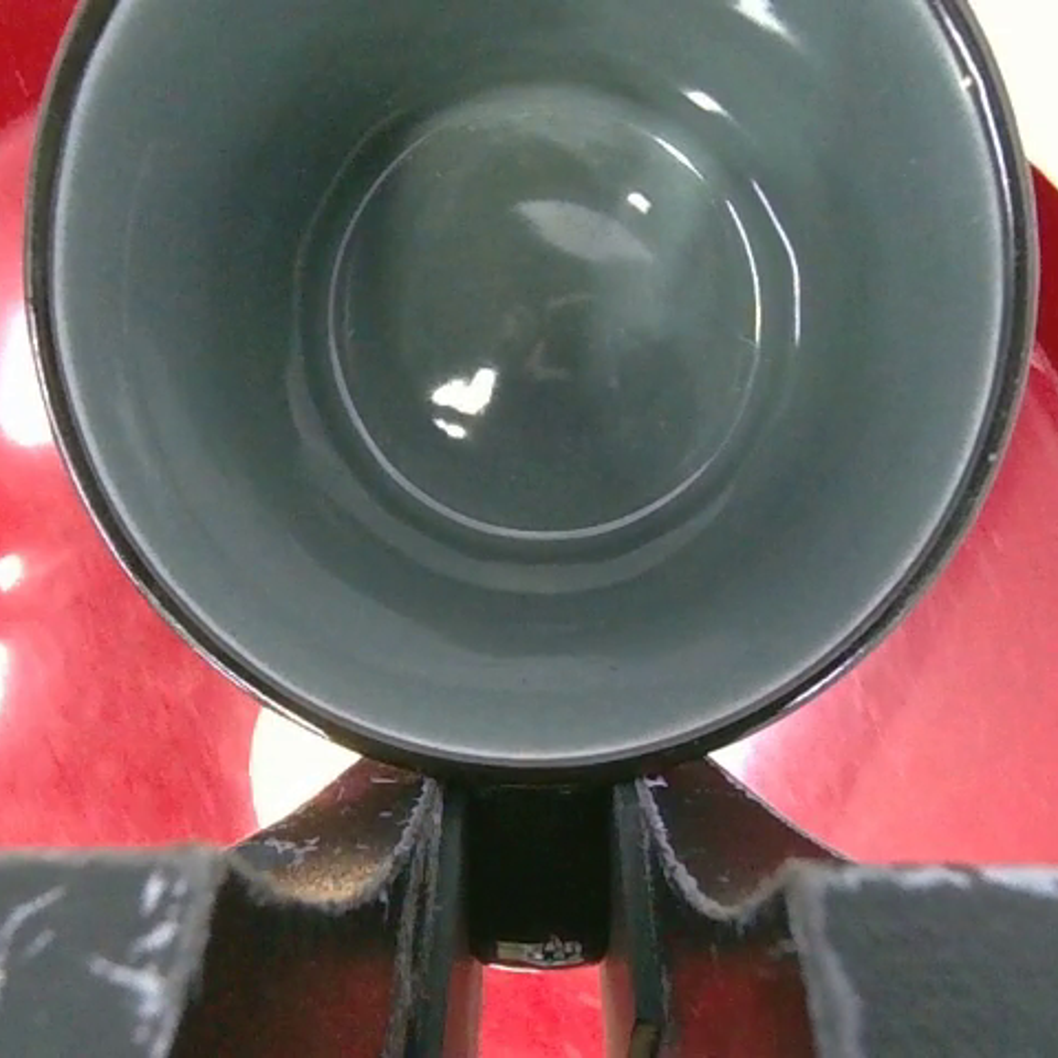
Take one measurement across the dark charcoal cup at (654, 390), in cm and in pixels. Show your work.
Physical size ≈ 9.3 cm
Opposite edges: (47, 390), (1019, 390)
Size in pixels = 1019 − 47 = 972 px
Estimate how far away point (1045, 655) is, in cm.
18.2
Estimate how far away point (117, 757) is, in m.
0.185
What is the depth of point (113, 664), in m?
0.181
